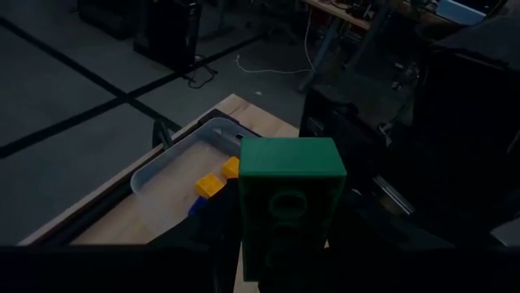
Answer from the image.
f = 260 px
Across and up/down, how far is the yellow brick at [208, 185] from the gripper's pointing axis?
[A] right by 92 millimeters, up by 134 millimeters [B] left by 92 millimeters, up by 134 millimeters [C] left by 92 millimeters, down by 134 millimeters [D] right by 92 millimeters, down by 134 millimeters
[C]
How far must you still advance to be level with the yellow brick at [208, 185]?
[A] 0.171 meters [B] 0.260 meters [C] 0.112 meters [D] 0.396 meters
[B]
